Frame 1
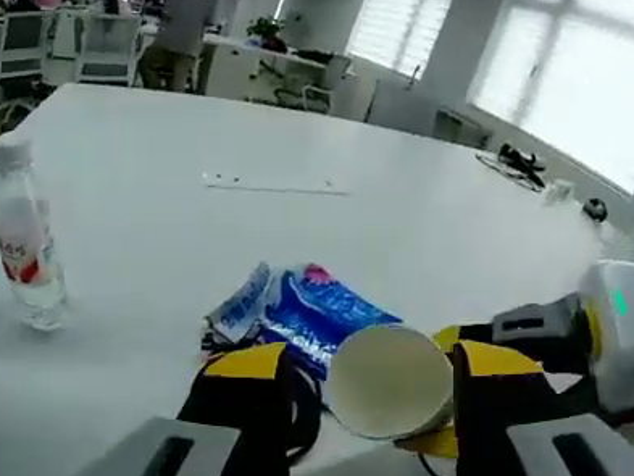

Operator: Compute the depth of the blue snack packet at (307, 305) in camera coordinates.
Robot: 13.6 inches
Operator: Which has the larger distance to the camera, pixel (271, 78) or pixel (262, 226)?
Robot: pixel (271, 78)
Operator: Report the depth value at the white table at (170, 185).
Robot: 20.7 inches
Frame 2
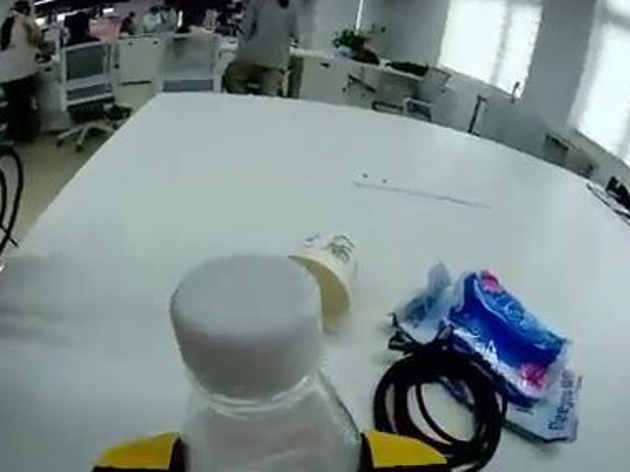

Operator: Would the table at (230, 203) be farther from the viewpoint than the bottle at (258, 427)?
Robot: yes
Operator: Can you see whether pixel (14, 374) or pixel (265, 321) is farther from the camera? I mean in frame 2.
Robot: pixel (14, 374)
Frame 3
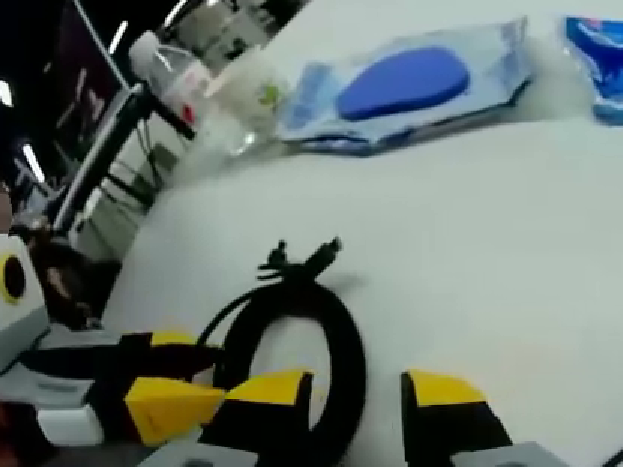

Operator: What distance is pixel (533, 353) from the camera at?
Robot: 3.5 inches
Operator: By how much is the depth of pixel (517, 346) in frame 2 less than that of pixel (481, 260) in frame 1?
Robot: 12.5 inches
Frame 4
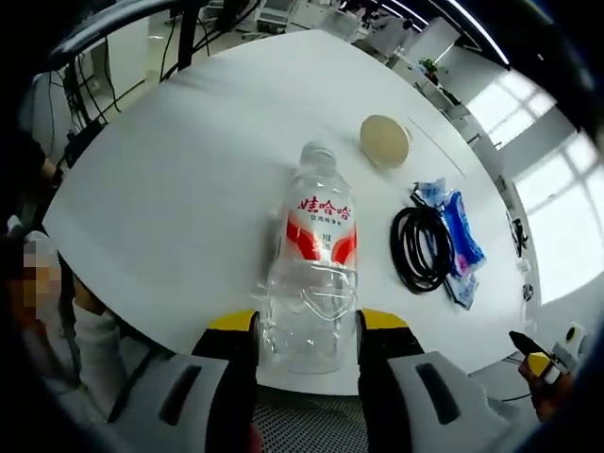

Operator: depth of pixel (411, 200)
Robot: 10.6 inches
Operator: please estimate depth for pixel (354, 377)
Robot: 5.5 inches
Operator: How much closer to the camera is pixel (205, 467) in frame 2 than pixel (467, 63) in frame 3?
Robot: 3.9 inches
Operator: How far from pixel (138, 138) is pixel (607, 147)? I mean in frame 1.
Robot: 103.5 inches
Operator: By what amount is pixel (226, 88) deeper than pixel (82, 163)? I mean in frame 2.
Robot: 25.8 inches
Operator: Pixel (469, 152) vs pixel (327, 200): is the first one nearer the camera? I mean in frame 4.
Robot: no
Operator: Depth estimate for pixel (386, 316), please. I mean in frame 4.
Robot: 3.6 inches
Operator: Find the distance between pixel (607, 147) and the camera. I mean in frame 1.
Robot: 65.4 inches
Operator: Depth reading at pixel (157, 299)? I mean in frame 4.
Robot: 4.2 inches
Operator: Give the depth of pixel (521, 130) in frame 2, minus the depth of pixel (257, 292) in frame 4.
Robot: 61.6 inches
